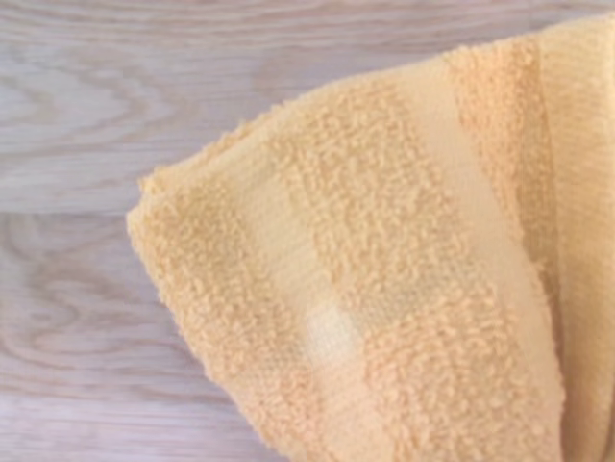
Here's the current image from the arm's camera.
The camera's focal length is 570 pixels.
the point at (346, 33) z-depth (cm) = 17.1
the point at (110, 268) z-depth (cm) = 16.7
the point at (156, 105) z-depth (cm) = 17.2
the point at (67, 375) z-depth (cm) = 16.4
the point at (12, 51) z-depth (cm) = 17.7
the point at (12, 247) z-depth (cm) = 16.9
